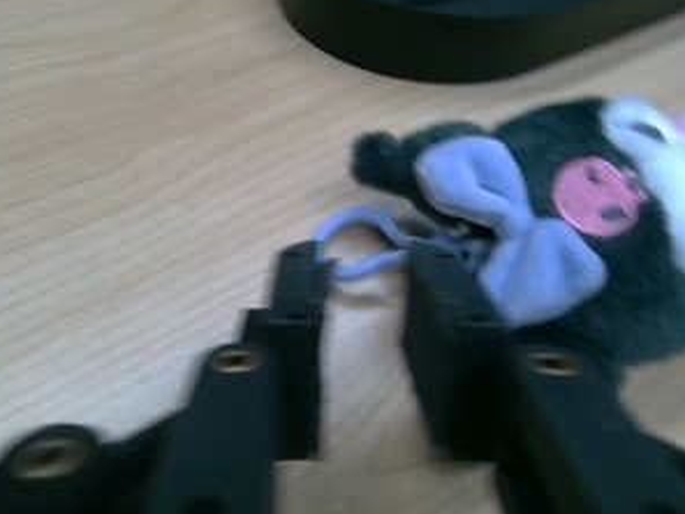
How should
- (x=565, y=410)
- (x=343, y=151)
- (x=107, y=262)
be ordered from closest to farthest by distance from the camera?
(x=565, y=410) < (x=107, y=262) < (x=343, y=151)

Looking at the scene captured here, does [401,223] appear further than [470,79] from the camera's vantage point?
No

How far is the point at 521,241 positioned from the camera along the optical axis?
11.8 cm

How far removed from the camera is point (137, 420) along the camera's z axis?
12.3cm

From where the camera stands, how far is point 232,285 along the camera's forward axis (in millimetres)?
148

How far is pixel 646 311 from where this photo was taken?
11.2 centimetres

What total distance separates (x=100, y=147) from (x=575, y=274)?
159mm

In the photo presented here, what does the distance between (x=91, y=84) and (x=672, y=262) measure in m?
0.205

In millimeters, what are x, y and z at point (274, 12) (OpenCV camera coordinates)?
(-33, -116, 237)

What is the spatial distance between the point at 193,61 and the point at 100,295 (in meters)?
0.117

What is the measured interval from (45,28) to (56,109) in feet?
0.198

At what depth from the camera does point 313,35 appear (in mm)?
219

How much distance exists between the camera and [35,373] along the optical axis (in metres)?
0.127

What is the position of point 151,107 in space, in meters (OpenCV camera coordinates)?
(-0.075, -0.058, 0.192)

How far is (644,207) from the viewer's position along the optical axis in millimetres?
115

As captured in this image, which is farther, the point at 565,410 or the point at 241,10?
the point at 241,10

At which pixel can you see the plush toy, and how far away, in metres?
[609, 230], 0.115 metres

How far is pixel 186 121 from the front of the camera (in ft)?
0.618
